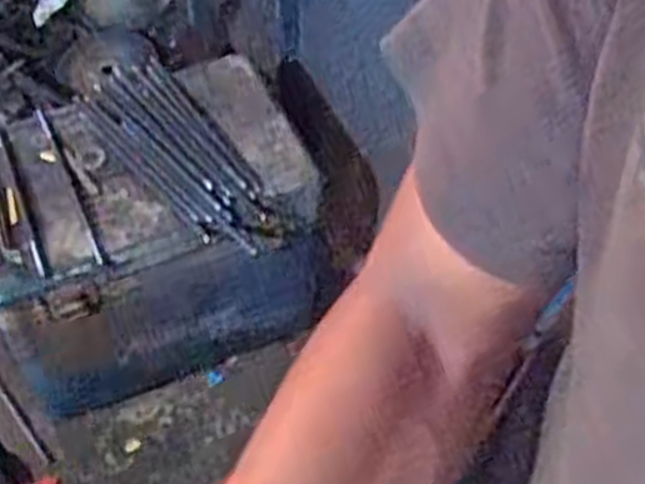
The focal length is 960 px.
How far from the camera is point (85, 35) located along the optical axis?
1.926 metres

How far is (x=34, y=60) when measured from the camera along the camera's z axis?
189.8 centimetres

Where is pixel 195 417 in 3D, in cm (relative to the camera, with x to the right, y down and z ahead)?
(-20.3, 28.0, 151.7)

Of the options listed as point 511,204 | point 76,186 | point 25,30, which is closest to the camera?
point 511,204

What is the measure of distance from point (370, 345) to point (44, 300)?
94.8 cm

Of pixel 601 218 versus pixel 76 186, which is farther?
pixel 76 186

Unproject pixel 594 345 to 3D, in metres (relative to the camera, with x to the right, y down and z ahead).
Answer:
(0.087, 0.033, 0.311)

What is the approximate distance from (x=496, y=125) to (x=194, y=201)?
99.2 centimetres

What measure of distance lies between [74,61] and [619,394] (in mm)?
1768

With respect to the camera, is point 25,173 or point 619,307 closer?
point 619,307

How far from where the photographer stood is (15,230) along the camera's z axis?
4.139 feet

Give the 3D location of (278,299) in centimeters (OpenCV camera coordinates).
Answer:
(-7.2, 9.3, 153.8)

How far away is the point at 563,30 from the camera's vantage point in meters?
0.294

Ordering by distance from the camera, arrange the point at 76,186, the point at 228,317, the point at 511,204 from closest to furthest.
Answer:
the point at 511,204
the point at 76,186
the point at 228,317

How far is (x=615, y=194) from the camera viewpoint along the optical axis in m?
0.286

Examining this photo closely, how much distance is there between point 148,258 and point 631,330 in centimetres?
104.1

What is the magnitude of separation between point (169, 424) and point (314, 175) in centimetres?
47.8

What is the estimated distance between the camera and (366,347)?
373 mm

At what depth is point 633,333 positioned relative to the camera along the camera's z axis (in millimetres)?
292

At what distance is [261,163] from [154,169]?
15.0 cm

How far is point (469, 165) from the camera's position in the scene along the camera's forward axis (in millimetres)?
343

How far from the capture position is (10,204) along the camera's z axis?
1264 mm
